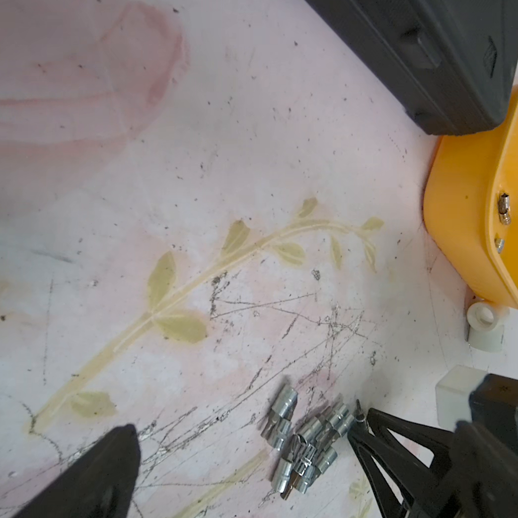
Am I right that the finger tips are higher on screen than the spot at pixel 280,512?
Yes

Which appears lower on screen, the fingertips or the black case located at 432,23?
The fingertips

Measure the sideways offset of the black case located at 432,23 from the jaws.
Right: 7.5 cm

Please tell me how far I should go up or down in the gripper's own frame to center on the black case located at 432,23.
Up: 11.1 cm

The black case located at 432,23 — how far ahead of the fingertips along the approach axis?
15.4 cm

